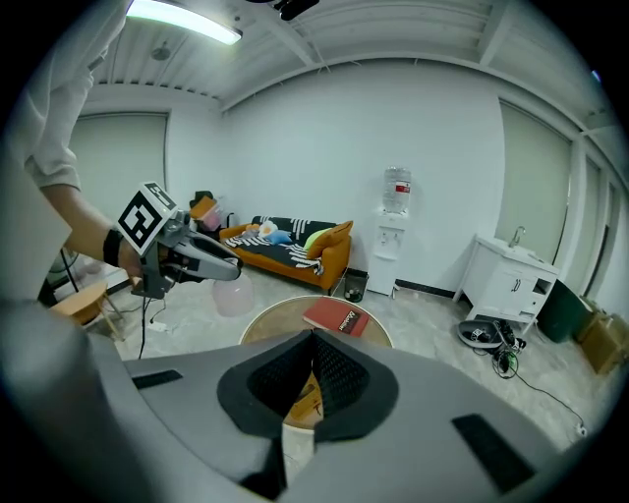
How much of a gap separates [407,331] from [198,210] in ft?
10.000

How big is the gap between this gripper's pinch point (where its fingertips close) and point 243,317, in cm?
134.1

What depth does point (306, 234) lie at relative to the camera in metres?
1.937

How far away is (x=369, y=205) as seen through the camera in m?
1.589

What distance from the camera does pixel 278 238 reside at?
1844 millimetres

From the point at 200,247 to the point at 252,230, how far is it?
6.707 ft

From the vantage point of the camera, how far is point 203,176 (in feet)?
6.844

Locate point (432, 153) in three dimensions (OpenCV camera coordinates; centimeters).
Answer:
(120.3, -100.9, 110.7)

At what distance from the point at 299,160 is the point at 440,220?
1.841 meters

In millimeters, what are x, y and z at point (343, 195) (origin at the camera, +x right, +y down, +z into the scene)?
(340, -673, 1683)

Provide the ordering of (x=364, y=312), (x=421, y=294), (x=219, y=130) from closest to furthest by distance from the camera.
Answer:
(x=364, y=312)
(x=421, y=294)
(x=219, y=130)

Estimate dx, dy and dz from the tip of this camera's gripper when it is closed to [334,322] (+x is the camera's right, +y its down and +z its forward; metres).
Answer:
(0.090, 0.241, 0.478)

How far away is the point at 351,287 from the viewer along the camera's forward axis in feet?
4.739

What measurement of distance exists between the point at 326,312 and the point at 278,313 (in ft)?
0.756

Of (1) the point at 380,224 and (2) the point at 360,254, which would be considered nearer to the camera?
(1) the point at 380,224

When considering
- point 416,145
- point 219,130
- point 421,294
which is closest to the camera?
point 416,145

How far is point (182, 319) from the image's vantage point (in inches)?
40.10

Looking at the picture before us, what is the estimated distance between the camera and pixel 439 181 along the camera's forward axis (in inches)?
45.96

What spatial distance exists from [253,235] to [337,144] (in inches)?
63.77

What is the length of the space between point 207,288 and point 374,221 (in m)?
2.093

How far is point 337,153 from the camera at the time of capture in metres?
1.545

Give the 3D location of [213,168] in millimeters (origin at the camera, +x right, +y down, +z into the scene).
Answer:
(-1856, -1546, 2203)

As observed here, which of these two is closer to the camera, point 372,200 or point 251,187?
point 372,200

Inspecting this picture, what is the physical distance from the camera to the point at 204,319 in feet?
3.543

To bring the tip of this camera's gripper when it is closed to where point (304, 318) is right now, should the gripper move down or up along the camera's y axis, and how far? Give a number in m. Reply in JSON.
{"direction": "down", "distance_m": 0.235}

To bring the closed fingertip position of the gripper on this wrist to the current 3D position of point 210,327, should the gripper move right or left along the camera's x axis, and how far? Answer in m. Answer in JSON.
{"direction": "left", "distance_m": 0.864}
